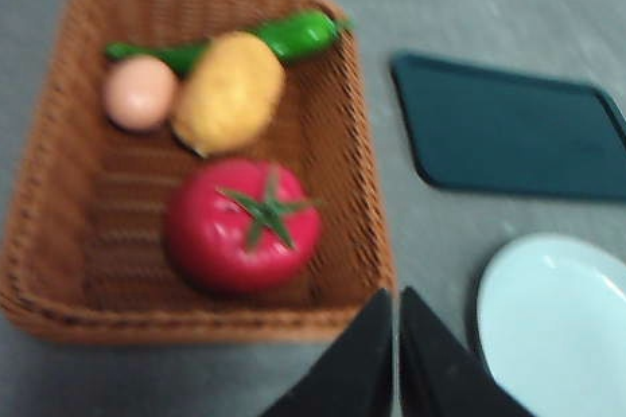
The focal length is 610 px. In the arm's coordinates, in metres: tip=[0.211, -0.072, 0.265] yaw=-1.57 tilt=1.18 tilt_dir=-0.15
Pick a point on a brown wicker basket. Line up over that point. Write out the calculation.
Brown wicker basket: at (37, 226)
Going straight down, the gripper lands: below the image
Offset right in the image ≈ -0.121 m
Offset up in the image ≈ 0.122 m
Image right, in the arm's axes = (cos(yaw), sin(yaw)) = (cos(-1.57), sin(-1.57)) = (0.001, -1.000)
Image up, in the arm's axes = (-sin(yaw), cos(yaw)) = (1.000, 0.001)
Move = offset right × image right + offset up × image up = -0.121 × (0.001, -1.000) + 0.122 × (1.000, 0.001) = (0.122, 0.121) m
Target = tip + move = (0.211, -0.072) + (0.122, 0.121) = (0.333, 0.049) m
Length of the move = √(0.122² + 0.121²) = 0.172 m
Lined up before the move (within 0.02 m)? 0.172 ≥ 0.02, so no
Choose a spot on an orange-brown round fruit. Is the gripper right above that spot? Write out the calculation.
Orange-brown round fruit: at (228, 93)
Going straight down, the gripper lands: below the image
Offset right in the image ≈ -0.054 m
Offset up in the image ≈ 0.235 m
Image right, in the arm's axes = (cos(yaw), sin(yaw)) = (cos(-1.57), sin(-1.57)) = (0.001, -1.000)
Image up, in the arm's axes = (-sin(yaw), cos(yaw)) = (1.000, 0.001)
Move = offset right × image right + offset up × image up = -0.054 × (0.001, -1.000) + 0.235 × (1.000, 0.001) = (0.235, 0.054) m
Target = tip + move = (0.211, -0.072) + (0.235, 0.054) = (0.446, -0.018) m
Length of the move = √(0.235² + 0.054²) = 0.241 m
Lined up (within 0.02 m)? 0.241 ≥ 0.02, so no
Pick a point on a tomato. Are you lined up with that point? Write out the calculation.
Tomato: at (241, 223)
Going straight down, the gripper lands: below the image
Offset right in the image ≈ -0.028 m
Offset up in the image ≈ 0.140 m
Image right, in the arm's axes = (cos(yaw), sin(yaw)) = (cos(-1.57), sin(-1.57)) = (0.001, -1.000)
Image up, in the arm's axes = (-sin(yaw), cos(yaw)) = (1.000, 0.001)
Move = offset right × image right + offset up × image up = -0.028 × (0.001, -1.000) + 0.140 × (1.000, 0.001) = (0.140, 0.028) m
Target = tip + move = (0.211, -0.072) + (0.140, 0.028) = (0.351, -0.044) m
Length of the move = √(0.140² + 0.028²) = 0.143 m
Lined up (within 0.02 m)? 0.143 ≥ 0.02, so no
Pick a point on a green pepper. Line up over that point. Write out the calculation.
Green pepper: at (294, 38)
Going straight down, the gripper lands: below the image
Offset right in the image ≈ -0.022 m
Offset up in the image ≈ 0.322 m
Image right, in the arm's axes = (cos(yaw), sin(yaw)) = (cos(-1.57), sin(-1.57)) = (0.001, -1.000)
Image up, in the arm's axes = (-sin(yaw), cos(yaw)) = (1.000, 0.001)
Move = offset right × image right + offset up × image up = -0.022 × (0.001, -1.000) + 0.322 × (1.000, 0.001) = (0.322, 0.022) m
Target = tip + move = (0.211, -0.072) + (0.322, 0.022) = (0.533, -0.050) m
Length of the move = √(0.322² + 0.022²) = 0.323 m
Lined up before the move (within 0.02 m)? 0.323 ≥ 0.02, so no
